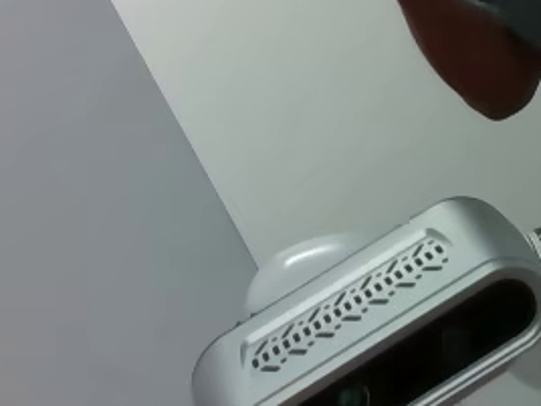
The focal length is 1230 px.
Give the depth of pixel 227,55 relative to the camera.
(1) 22 inches
(2) 45 inches
(3) 92 inches
(3)
Which sits in front relative to the camera, pixel 350,114 or pixel 85,275?
(1) pixel 350,114
(2) pixel 85,275
(2)
How far would I have to move to get from pixel 350,114 to pixel 134,95 in a straight line?
(1) 30 inches
(2) 61 inches
(2)
